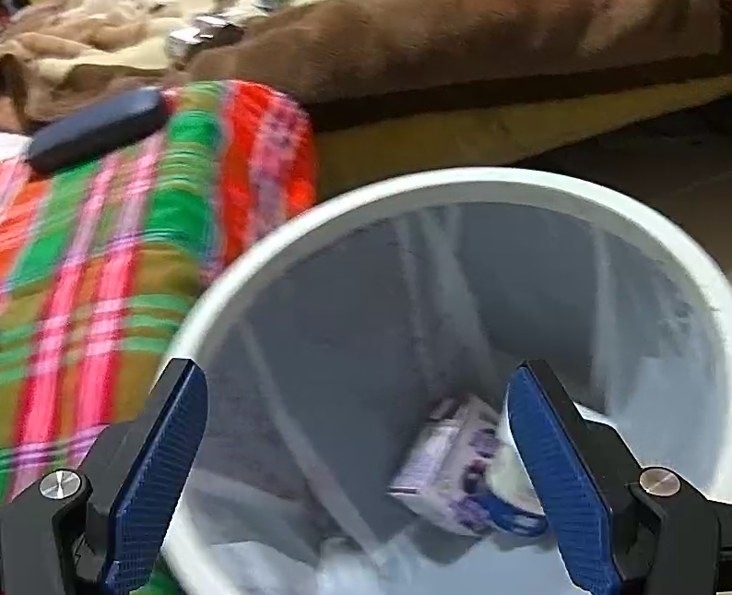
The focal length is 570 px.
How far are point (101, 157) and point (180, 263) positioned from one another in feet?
0.61

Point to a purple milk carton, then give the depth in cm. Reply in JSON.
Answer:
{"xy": [445, 462], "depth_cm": 30.8}

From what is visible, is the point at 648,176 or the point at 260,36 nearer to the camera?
the point at 260,36

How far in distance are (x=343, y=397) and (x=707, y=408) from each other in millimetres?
199

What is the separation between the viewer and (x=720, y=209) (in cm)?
86.6

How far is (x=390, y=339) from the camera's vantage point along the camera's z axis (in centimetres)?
33.2

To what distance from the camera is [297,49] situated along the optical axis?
0.63 m

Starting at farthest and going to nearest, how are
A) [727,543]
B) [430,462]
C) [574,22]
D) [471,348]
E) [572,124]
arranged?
[572,124], [574,22], [471,348], [430,462], [727,543]

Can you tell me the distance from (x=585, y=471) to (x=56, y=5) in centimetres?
179.6

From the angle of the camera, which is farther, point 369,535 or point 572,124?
point 572,124

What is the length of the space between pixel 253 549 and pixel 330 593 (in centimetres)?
6.2

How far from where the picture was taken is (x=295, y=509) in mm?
293

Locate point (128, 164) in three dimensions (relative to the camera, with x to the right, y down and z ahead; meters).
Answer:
(-0.180, -0.098, 0.397)

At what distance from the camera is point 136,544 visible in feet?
0.25

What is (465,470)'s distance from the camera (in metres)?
0.31

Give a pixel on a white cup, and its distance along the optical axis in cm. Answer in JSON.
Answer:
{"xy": [510, 490], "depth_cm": 27.1}

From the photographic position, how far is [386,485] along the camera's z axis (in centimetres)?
33.3

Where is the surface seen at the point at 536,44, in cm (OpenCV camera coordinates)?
(21.3, -30.6, 62.8)

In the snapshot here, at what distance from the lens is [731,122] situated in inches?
30.17
